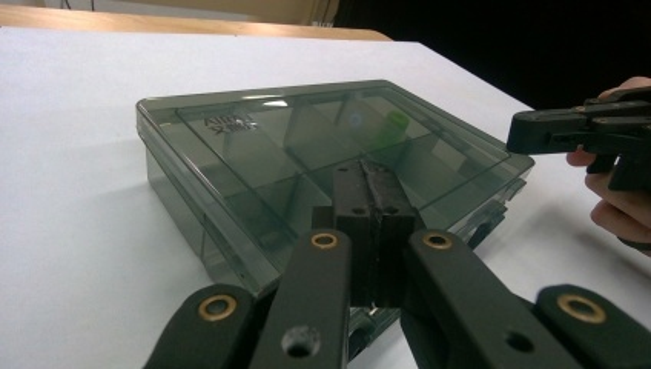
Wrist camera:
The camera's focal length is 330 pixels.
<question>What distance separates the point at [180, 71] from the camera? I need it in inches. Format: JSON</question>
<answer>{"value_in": 11.1}</answer>
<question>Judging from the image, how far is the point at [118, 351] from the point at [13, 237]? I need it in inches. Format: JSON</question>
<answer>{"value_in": 2.7}</answer>
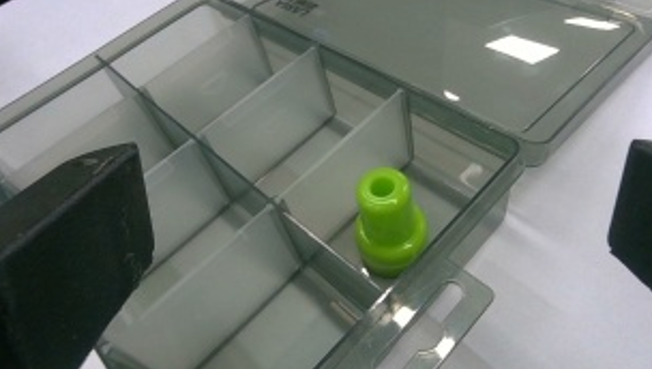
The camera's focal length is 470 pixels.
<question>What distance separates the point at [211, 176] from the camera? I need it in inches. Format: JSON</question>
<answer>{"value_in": 7.5}</answer>
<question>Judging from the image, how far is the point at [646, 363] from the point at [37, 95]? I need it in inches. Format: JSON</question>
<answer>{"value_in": 10.4}</answer>
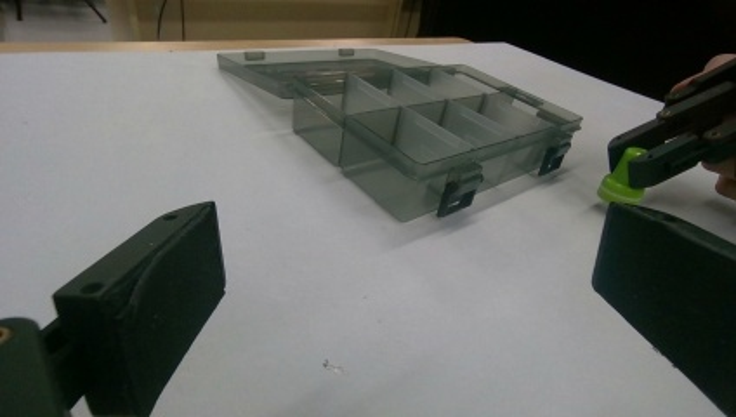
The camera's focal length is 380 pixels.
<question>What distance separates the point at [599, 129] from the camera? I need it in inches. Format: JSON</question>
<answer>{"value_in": 16.5}</answer>
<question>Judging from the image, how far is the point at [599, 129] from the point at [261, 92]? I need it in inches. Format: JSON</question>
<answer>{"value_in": 14.4}</answer>
